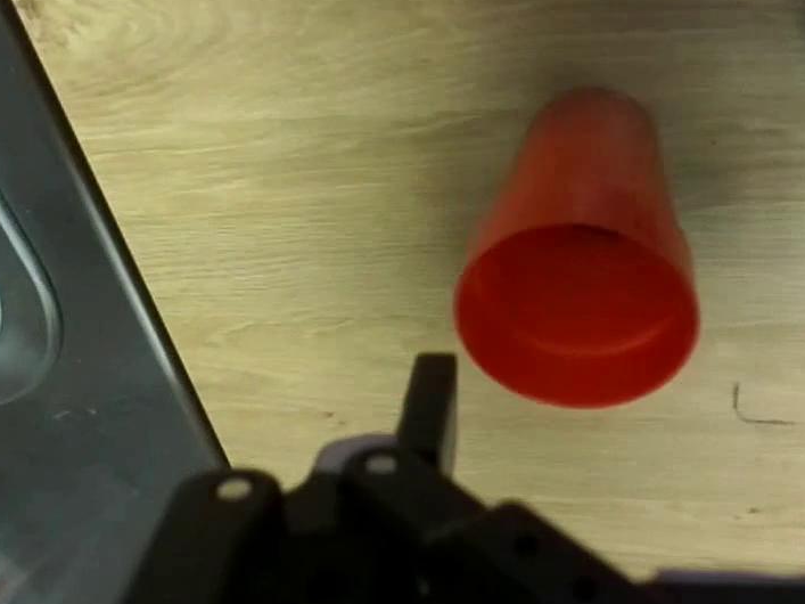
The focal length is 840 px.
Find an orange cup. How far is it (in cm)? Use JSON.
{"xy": [573, 295], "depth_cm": 28.5}
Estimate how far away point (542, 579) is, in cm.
8.7
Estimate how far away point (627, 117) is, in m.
0.302
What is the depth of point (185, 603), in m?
0.089
